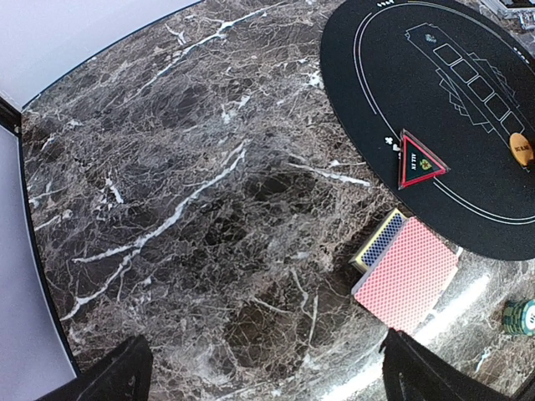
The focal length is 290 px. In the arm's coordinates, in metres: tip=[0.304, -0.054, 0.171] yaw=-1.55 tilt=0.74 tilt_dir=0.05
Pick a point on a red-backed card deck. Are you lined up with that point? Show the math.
Red-backed card deck: pixel (402, 287)
Going straight down, the gripper lands at: (271, 318)
Offset right in the image ~ 0.111 m
Offset up in the image ~ 0.020 m
Image right, in the arm's axes = (cos(yaw), sin(yaw)) = (cos(-1.55), sin(-1.55)) = (0.021, -1.000)
Image up, in the arm's axes = (-sin(yaw), cos(yaw)) = (1.000, 0.021)
Move = offset right * image right + offset up * image up = 0.111 * (0.021, -1.000) + 0.020 * (1.000, 0.021) = (0.022, -0.111) m
New position = tip + move = (0.304, -0.054) + (0.022, -0.111) = (0.326, -0.165) m
Distance to move = sqrt(0.022**2 + (-0.111)**2) = 0.113 m
Lined up (within 0.02 m)? 0.113 >= 0.02, so no
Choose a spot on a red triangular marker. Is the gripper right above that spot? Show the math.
Red triangular marker: pixel (420, 164)
Going straight down, the gripper lands at: (271, 318)
Offset right in the image ~ 0.165 m
Offset up in the image ~ 0.143 m
Image right, in the arm's axes = (cos(yaw), sin(yaw)) = (cos(-1.55), sin(-1.55)) = (0.021, -1.000)
Image up, in the arm's axes = (-sin(yaw), cos(yaw)) = (1.000, 0.021)
Move = offset right * image right + offset up * image up = 0.165 * (0.021, -1.000) + 0.143 * (1.000, 0.021) = (0.146, -0.162) m
New position = tip + move = (0.304, -0.054) + (0.146, -0.162) = (0.450, -0.216) m
Distance to move = sqrt(0.146**2 + (-0.162)**2) = 0.218 m
Lined up (within 0.02 m)? 0.218 >= 0.02, so no
